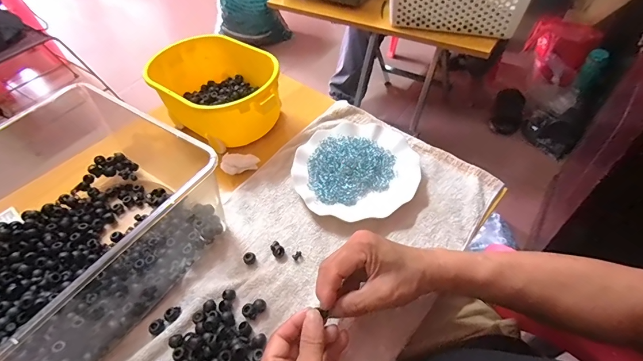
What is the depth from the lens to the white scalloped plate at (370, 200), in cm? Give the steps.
Edges: (291, 171), (421, 171)
True size parallel to the image plane ≈ 19.4 cm
Size in pixels = 421 - 291 = 130 px
Focal length ≈ 350 px
Distance from the camera = focal length × true size / size in pixels = 350 × 19.4 / 130 = 52.2 cm
